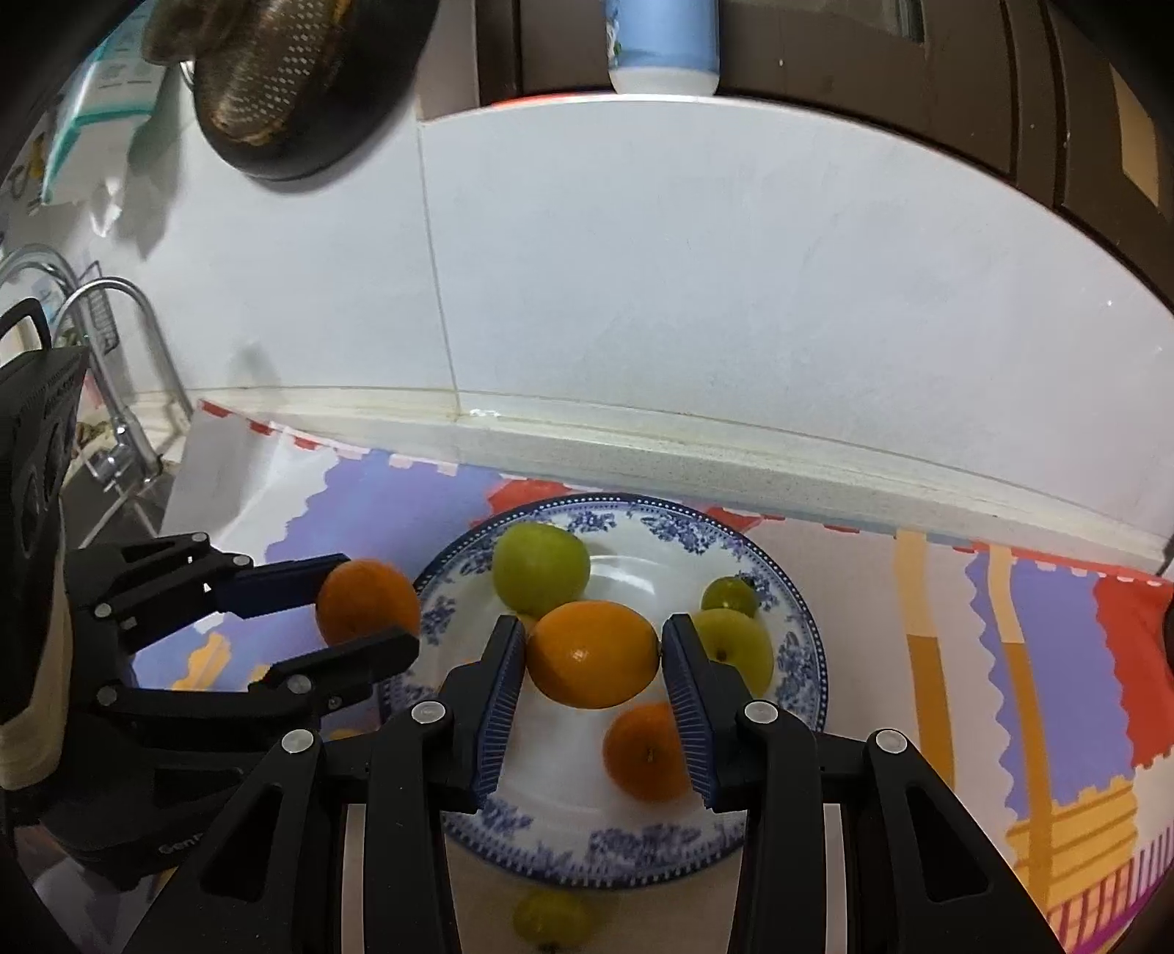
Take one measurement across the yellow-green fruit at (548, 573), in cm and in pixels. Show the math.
True span ≈ 4.7 cm
Edge pixels: (493, 555), (585, 586)
Apparent span = √((585 - 493)² + (586 - 555)²) = 97 px
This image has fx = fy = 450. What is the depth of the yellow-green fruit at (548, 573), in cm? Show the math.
Depth = focal length × true span / apparent span = 450 × 4.7 / 97 = 21.8 cm
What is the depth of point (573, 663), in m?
0.108
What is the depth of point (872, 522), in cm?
25.7
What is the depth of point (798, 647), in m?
0.203
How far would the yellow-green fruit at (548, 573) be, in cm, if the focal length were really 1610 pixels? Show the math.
Depth = focal length × true span / apparent span = 1610 × 4.7 / 97 = 78.0 cm
